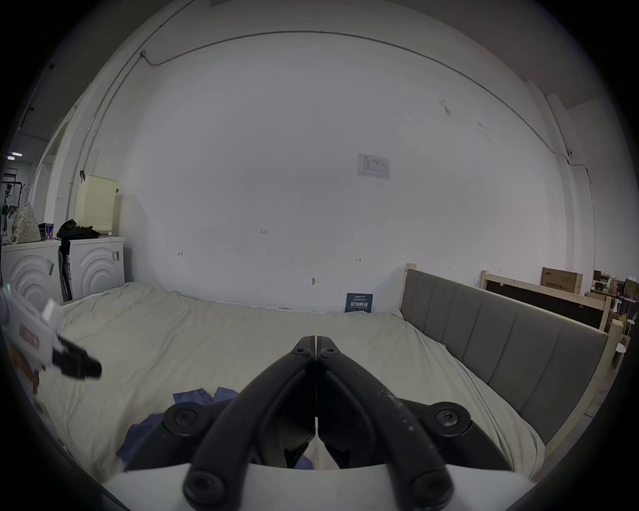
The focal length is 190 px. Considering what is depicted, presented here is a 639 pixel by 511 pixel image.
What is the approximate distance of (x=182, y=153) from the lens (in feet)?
3.45

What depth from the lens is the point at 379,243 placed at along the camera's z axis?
3.872 ft

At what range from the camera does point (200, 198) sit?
3.594 feet

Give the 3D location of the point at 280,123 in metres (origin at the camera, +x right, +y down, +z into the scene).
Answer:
(-0.269, -0.915, 1.079)

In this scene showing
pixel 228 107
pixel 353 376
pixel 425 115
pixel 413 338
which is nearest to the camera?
pixel 353 376

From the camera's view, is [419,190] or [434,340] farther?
[419,190]

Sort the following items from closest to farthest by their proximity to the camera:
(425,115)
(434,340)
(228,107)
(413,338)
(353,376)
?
(353,376), (434,340), (413,338), (228,107), (425,115)

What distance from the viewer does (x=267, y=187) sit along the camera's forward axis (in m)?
1.12

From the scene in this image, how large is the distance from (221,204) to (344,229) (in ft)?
2.70

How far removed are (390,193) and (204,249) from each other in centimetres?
130.9

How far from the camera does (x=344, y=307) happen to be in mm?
1196

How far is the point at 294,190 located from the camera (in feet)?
3.70

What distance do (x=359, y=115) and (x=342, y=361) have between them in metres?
1.50

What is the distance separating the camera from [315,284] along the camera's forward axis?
117.9 cm

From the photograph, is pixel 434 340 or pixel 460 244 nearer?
pixel 434 340

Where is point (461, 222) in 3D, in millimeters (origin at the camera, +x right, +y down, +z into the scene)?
(1104, -260, 1192)

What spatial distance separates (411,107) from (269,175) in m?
1.28

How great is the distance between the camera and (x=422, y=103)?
110.6cm

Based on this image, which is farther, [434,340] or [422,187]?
[422,187]

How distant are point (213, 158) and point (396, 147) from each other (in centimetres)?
129.4

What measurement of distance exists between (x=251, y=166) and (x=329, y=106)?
70.8 centimetres

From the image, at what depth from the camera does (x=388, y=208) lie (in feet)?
3.83

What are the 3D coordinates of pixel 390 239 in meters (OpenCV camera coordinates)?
(0.461, -0.107, 1.181)
